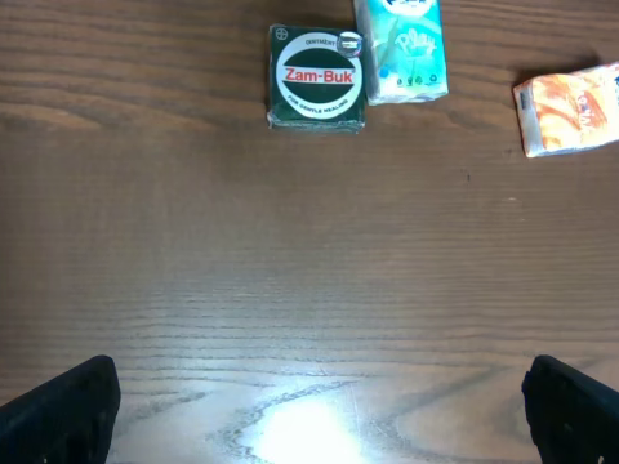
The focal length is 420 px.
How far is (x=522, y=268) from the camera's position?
31.3cm

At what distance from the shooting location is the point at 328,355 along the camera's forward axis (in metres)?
0.300

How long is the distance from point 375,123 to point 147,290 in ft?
0.647

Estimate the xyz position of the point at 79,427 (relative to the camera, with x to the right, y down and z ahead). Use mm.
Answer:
(-46, 39, 84)

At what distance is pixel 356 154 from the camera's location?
29.8 centimetres

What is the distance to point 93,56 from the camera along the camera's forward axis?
28.0 cm

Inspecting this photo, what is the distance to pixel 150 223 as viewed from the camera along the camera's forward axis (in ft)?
0.938

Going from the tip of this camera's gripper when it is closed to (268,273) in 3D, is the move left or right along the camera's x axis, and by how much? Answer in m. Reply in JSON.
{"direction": "left", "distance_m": 0.030}

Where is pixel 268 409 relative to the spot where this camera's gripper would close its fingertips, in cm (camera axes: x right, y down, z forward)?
(-3.0, 9.2, 20.2)

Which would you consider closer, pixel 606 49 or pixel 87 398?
pixel 87 398

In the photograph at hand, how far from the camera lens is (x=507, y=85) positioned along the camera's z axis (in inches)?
12.12

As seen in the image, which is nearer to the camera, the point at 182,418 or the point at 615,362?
the point at 182,418

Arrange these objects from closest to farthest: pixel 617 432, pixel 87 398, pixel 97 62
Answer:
1. pixel 617 432
2. pixel 87 398
3. pixel 97 62

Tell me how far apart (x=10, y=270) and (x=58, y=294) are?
0.034 metres

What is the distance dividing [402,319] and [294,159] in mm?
139

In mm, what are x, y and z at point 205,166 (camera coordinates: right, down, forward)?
(-71, -45, 288)

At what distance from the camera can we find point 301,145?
294 millimetres

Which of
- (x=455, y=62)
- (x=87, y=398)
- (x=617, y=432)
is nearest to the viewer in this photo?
(x=617, y=432)

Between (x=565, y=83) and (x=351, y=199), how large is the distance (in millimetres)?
170

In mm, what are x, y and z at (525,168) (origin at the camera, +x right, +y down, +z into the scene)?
(163, -48, 311)

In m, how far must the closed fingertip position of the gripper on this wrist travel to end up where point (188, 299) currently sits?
0.212

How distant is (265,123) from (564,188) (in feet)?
0.758

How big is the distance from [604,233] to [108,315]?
14.61 inches

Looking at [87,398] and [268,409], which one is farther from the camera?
[268,409]

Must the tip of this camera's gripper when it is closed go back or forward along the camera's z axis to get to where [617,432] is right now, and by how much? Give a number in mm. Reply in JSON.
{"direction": "back", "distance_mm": 31}

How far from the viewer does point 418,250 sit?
30.4 cm

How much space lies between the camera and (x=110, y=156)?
282 mm
